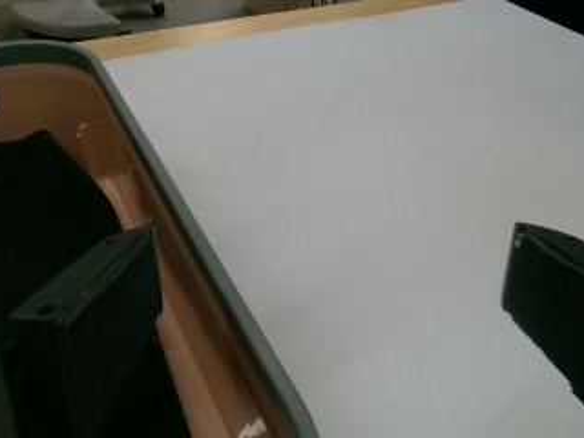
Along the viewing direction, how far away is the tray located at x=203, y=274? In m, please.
0.129 m.
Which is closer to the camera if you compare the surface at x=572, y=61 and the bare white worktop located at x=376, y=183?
The bare white worktop located at x=376, y=183.
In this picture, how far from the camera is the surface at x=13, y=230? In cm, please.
20.2 cm.
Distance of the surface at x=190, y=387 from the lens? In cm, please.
18.2 cm.
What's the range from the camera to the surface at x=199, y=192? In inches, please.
10.7 in.
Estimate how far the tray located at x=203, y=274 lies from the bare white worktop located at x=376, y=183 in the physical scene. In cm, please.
19.3 cm.
